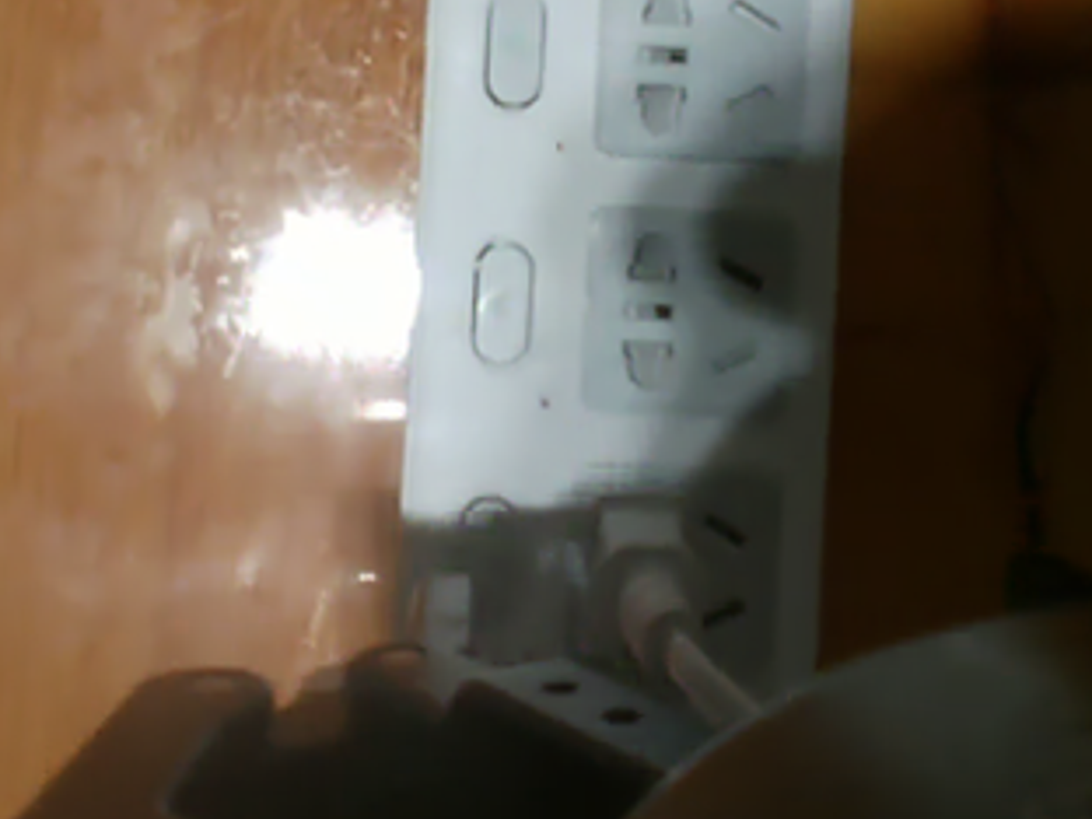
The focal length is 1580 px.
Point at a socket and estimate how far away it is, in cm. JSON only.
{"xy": [701, 12], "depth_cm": 25.8}
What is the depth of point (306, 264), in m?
0.291
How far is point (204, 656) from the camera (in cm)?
29.1
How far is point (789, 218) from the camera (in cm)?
25.8
